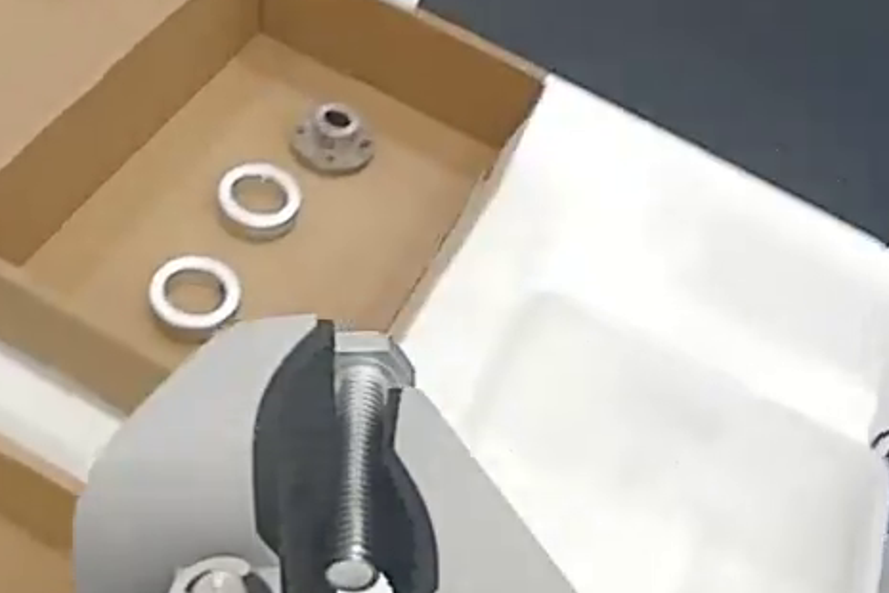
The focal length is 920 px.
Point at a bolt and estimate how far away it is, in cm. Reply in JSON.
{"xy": [373, 364], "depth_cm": 13.7}
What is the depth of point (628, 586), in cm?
48.3
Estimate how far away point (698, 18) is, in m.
1.148
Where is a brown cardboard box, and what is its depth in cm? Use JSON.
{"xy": [50, 104], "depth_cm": 50.7}
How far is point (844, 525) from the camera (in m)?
0.468
